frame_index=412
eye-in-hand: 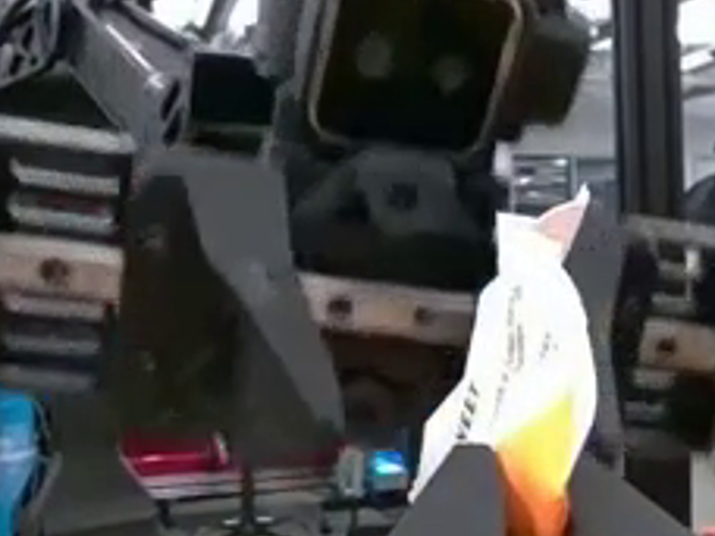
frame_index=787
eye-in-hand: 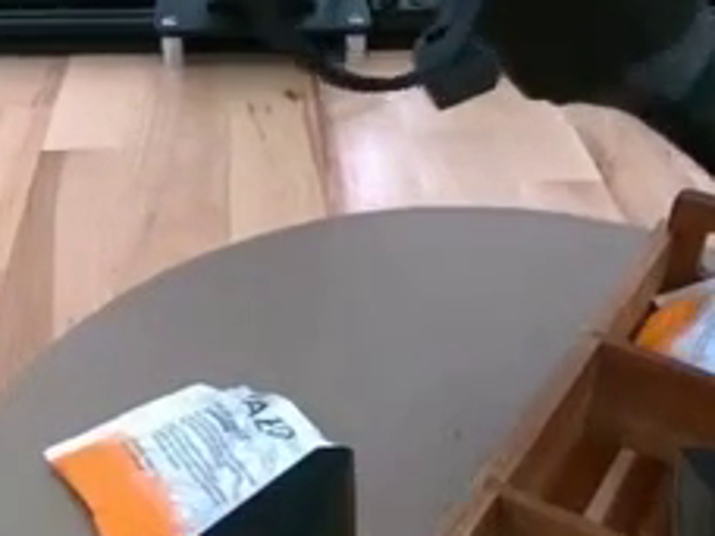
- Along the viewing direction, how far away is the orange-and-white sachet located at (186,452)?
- 335 millimeters
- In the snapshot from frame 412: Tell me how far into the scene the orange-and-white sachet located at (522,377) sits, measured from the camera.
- 104 millimeters
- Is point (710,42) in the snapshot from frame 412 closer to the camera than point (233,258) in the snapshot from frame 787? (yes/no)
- no
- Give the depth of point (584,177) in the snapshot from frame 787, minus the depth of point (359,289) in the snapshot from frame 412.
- 278 millimeters
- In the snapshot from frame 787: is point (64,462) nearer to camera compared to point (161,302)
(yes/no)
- yes
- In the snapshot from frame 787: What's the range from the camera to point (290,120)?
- 554 millimeters
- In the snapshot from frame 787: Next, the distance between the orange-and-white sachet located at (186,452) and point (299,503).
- 254 millimeters
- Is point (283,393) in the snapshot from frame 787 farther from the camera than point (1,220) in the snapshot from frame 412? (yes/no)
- yes
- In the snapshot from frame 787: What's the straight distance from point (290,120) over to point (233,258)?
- 137 millimeters
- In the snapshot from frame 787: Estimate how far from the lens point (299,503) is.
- 90 millimeters
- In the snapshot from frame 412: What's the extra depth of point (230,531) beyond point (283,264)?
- 3430 millimeters
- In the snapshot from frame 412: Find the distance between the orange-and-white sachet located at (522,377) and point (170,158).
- 120 millimeters
